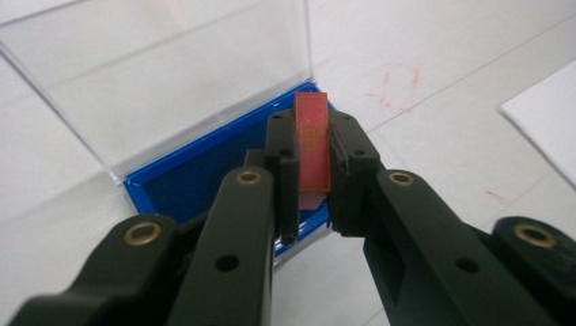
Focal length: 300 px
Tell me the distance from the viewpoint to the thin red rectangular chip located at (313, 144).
About 10.5 cm.
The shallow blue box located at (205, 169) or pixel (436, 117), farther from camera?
I'd go with pixel (436, 117).
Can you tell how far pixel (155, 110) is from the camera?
Its depth is about 19.9 cm.
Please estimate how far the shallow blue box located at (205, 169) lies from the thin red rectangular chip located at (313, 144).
My estimate is 8.8 cm.
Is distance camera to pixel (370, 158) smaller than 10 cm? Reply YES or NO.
YES
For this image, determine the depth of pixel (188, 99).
The camera is 20.5 cm from pixel (188, 99).
